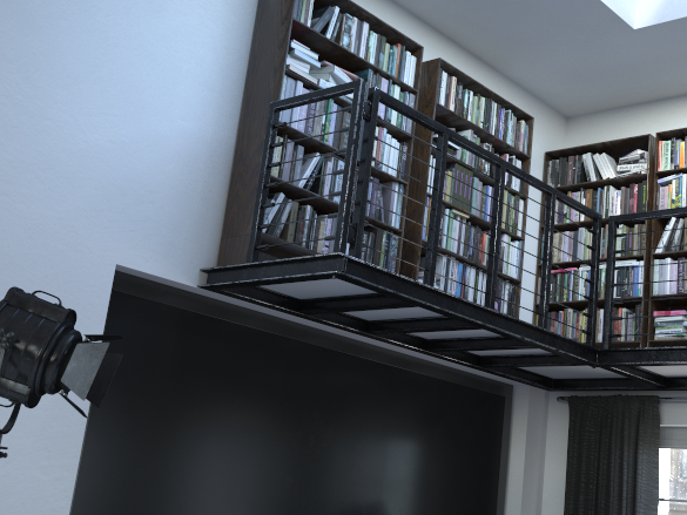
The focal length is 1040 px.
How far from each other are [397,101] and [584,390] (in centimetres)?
305

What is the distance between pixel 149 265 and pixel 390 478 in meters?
2.14

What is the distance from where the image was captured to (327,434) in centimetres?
587

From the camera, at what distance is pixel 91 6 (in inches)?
191

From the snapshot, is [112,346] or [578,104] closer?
[112,346]

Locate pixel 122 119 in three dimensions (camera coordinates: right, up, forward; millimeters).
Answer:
(-1019, 645, 4929)

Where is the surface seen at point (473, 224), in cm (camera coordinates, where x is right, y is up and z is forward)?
(82, 21, 653)

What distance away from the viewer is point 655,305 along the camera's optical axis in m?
6.68

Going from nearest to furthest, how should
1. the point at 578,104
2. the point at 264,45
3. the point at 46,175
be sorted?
the point at 46,175 → the point at 264,45 → the point at 578,104

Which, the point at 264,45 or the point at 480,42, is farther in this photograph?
the point at 480,42

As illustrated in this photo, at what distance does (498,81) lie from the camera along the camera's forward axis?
7.20 m

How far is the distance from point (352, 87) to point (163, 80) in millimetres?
973

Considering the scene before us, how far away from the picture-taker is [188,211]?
516cm

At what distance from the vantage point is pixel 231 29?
546cm

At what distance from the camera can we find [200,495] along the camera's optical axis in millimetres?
5217

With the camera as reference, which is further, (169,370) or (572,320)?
(572,320)

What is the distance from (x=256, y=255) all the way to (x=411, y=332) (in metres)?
1.18

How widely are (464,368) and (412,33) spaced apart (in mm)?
2182

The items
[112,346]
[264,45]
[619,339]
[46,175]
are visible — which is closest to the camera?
[46,175]

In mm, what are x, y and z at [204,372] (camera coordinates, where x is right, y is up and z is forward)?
(-686, -573, 5300)

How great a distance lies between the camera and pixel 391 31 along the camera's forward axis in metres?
5.97

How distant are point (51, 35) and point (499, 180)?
2.33 m

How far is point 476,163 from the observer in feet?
21.1
